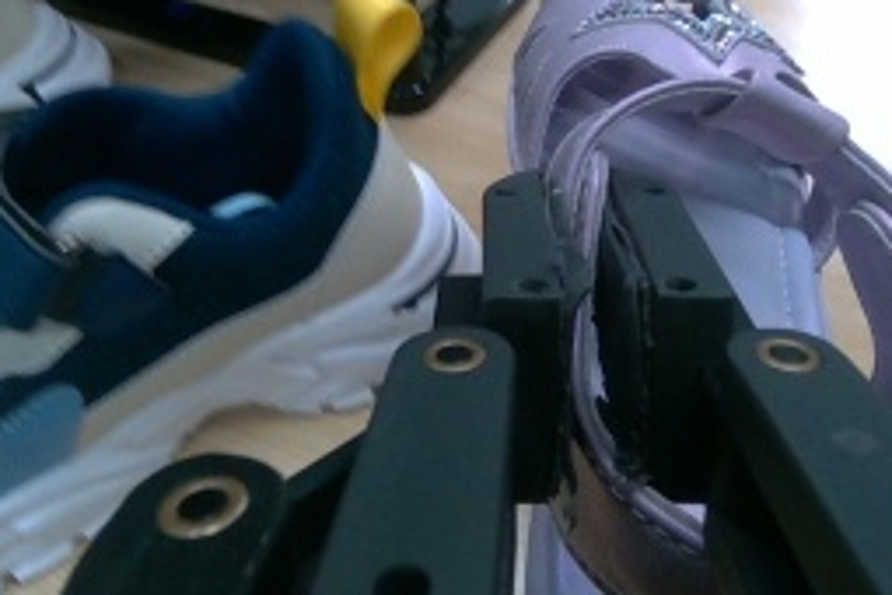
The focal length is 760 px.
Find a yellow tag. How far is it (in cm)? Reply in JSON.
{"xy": [379, 26], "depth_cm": 19.6}
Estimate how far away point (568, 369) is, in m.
0.084
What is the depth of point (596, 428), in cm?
8.5
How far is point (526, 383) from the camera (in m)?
0.079
